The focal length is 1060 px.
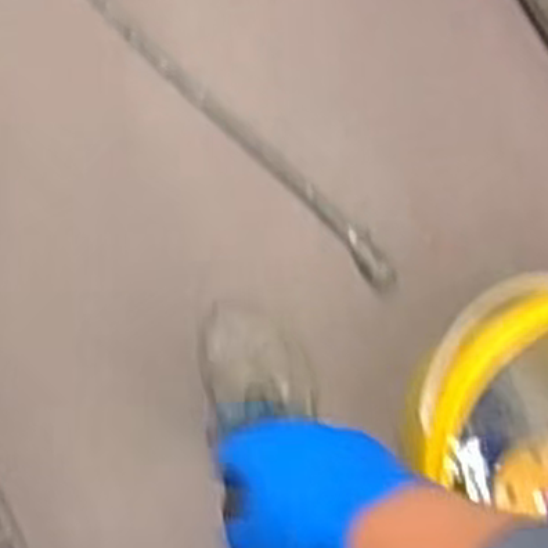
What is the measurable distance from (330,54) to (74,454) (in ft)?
1.72

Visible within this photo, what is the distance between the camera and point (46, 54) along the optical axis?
1.15 metres

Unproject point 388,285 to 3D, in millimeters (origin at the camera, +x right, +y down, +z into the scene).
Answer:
(120, 10, 1171)

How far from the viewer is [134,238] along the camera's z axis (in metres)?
1.17

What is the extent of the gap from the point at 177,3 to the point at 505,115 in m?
0.39

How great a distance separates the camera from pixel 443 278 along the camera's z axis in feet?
3.87

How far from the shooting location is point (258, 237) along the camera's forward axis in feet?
3.78

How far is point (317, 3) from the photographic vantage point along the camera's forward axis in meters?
1.20

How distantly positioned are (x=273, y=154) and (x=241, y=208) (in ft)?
0.25

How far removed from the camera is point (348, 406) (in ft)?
3.77

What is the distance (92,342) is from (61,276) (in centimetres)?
8.0

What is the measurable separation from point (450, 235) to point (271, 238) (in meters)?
0.19

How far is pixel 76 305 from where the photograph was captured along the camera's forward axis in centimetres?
116.9

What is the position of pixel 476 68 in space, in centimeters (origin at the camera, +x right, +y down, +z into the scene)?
(22.2, -22.6, 117.5)

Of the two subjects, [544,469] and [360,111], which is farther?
[360,111]

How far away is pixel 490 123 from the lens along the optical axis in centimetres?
117.3

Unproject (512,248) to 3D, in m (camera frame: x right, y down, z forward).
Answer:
(0.253, -0.030, 1.179)

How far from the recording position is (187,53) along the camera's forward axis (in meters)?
1.19

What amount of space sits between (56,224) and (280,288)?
259 mm
